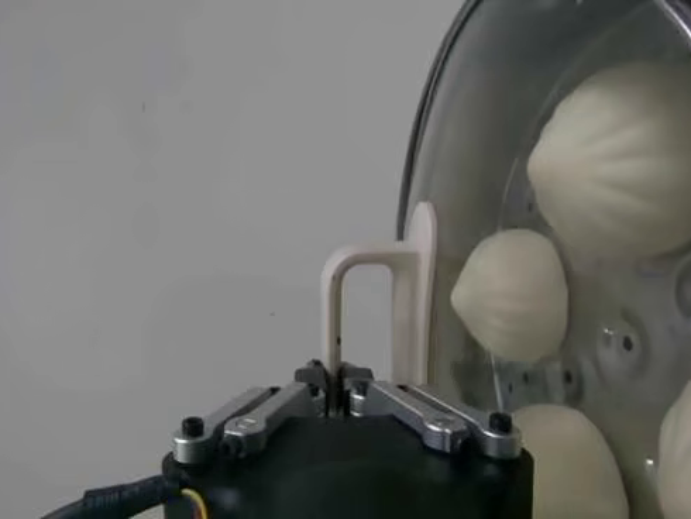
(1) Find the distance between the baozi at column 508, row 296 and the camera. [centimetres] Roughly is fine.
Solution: 25 cm
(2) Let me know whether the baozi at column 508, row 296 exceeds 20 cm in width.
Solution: no
